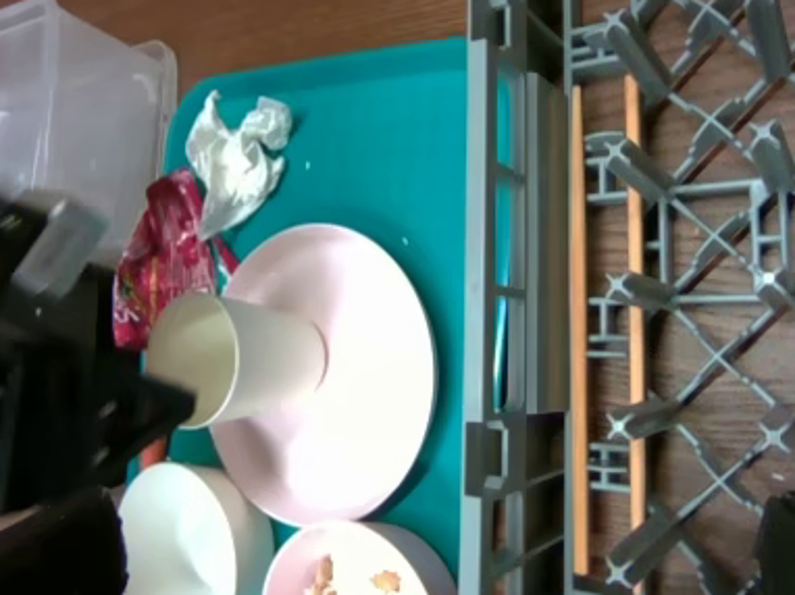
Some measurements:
If the photo were rotated 90 degrees clockwise, which would be further right: the tissue or the cup?
The tissue.
Would the NumPy slice img[:, img.shape[1] // 2:] include the cup?
No.
Where should a robot be, left or right of the cup, to push it away from the side edge of the picture it's nearest?
Left.
To bring the tissue within the gripper's grasp, should the gripper travel toward the camera image's right side?
No.
